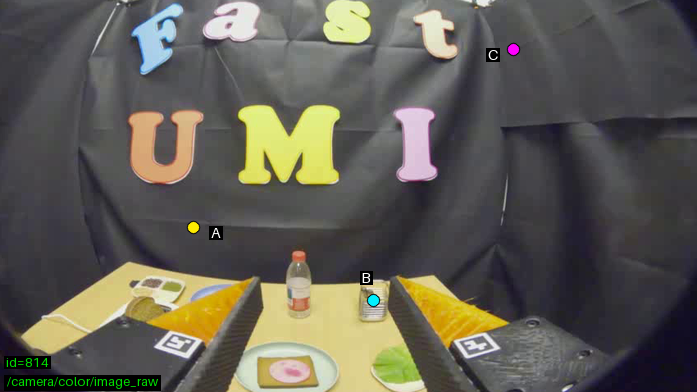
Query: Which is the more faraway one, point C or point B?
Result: point C
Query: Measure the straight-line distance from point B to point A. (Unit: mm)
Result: 687
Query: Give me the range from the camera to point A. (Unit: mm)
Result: 848
